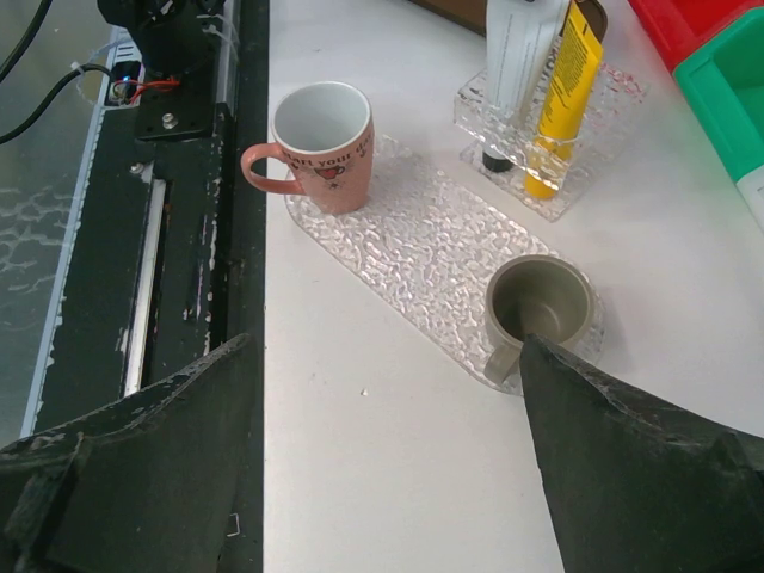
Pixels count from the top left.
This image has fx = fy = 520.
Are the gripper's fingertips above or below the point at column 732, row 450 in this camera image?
above
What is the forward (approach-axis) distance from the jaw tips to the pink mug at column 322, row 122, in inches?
approx. 10.0 in
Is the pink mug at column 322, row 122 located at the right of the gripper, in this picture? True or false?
false
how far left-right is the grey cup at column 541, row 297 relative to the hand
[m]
right 0.102 m
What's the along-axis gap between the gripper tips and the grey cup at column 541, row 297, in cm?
approx. 13.6 cm
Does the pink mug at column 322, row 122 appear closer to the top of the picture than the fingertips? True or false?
true
